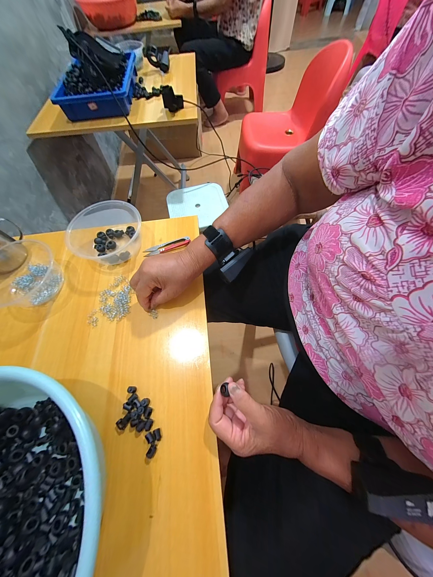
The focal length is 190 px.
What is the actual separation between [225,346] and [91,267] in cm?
58.0

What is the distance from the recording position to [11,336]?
0.345m

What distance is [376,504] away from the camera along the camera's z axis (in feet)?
0.561

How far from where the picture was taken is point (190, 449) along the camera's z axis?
0.262 metres

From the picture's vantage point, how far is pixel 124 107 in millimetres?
650

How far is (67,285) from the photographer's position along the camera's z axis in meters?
0.383

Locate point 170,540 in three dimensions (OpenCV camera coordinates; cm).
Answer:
(-5.4, 29.5, 22.1)

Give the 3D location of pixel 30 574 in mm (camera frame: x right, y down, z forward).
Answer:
(-203, 313, 206)

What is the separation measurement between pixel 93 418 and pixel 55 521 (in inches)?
4.16

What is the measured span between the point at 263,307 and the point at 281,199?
0.217 m

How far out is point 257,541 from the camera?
0.263 metres

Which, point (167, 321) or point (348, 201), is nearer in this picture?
point (348, 201)

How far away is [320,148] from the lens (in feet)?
0.685

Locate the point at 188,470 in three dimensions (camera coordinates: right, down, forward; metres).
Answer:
(-0.037, 0.243, 0.253)

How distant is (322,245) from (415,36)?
5.72 inches

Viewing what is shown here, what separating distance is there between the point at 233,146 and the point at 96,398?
1.726m

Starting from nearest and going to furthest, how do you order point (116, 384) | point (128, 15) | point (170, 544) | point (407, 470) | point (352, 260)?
1. point (352, 260)
2. point (407, 470)
3. point (170, 544)
4. point (116, 384)
5. point (128, 15)

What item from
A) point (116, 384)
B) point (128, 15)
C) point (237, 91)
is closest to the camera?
point (116, 384)

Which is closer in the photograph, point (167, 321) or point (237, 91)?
point (167, 321)

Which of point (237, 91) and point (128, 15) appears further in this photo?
point (237, 91)

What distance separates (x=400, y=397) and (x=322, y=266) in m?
0.137

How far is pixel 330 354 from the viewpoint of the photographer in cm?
24.6

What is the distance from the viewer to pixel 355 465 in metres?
0.198
